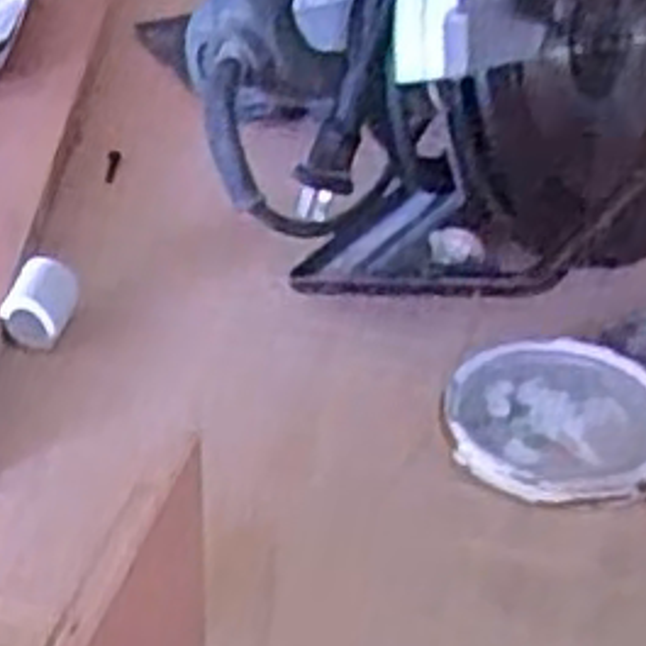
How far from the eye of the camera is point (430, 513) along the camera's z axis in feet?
1.887

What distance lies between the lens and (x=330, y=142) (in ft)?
2.123

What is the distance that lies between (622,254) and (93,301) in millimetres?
238

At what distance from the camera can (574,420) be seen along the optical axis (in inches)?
24.05

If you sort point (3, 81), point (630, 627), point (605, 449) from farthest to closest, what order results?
point (3, 81), point (605, 449), point (630, 627)

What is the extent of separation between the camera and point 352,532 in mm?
571

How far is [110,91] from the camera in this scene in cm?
80.0

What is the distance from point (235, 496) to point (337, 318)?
4.70 inches

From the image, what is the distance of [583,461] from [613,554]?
0.153 ft

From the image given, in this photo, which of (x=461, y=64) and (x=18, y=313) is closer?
(x=461, y=64)

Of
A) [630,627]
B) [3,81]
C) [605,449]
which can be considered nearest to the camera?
[630,627]

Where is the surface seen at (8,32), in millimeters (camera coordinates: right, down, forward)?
(-174, -161, 819)

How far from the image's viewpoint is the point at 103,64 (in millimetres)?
823

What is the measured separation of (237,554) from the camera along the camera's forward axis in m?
0.562

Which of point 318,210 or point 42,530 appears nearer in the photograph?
point 42,530

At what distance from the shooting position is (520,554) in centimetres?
56.1

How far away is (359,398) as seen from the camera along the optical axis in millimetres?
629

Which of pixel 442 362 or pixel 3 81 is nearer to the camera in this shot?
pixel 442 362

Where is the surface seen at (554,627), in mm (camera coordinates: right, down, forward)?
(82, 109, 538)

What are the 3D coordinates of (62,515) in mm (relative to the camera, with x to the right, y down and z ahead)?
(-103, 76, 579)

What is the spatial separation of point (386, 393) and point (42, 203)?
0.677 feet

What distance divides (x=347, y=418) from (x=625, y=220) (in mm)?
153

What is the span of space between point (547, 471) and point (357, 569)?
0.289 feet
